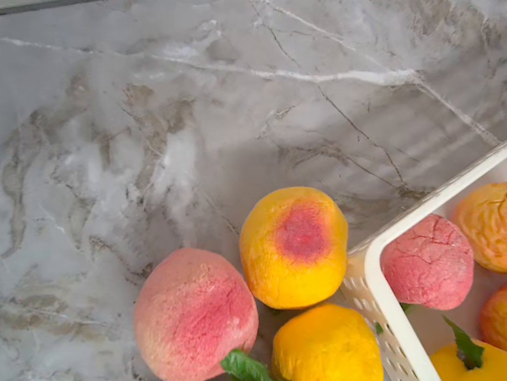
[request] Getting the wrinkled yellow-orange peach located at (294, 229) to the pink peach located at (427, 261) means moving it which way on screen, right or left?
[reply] right
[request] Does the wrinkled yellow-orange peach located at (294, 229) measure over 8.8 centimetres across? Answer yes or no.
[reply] No.
